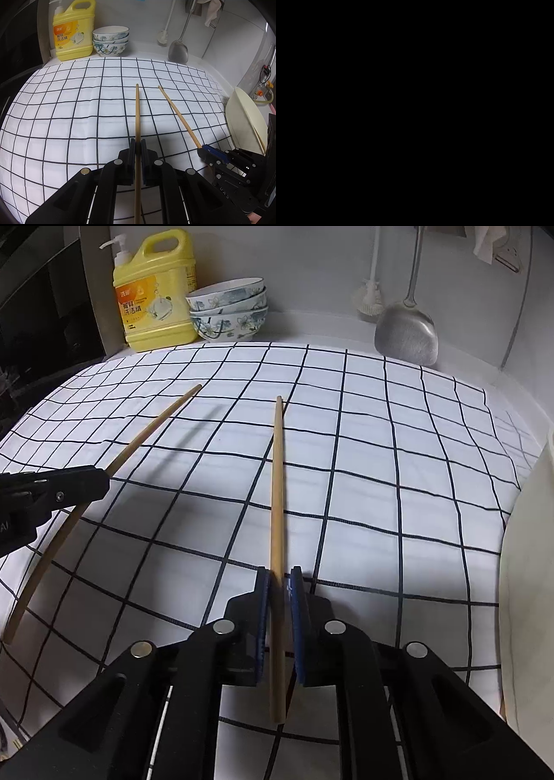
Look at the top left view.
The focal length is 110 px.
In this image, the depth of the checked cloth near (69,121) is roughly 15.1 cm.
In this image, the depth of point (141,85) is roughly 23.6 cm.
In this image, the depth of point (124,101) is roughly 19.6 cm.
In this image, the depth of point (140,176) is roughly 10.6 cm.
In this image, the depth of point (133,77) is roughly 24.7 cm.
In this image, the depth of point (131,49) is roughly 36.8 cm.
